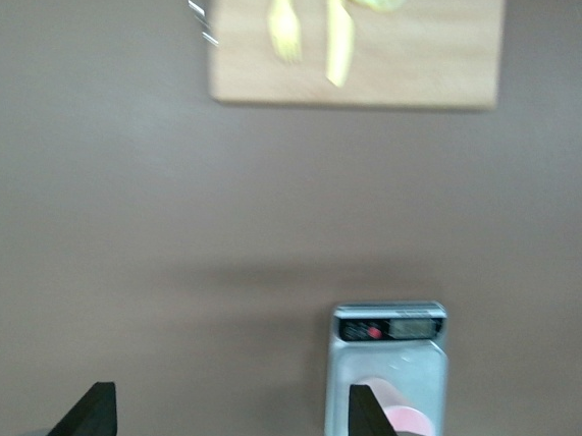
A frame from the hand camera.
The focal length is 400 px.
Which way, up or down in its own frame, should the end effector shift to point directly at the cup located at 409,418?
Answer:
Down.
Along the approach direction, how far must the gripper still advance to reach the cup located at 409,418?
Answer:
Approx. 25.2 cm.
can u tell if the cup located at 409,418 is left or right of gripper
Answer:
Right.
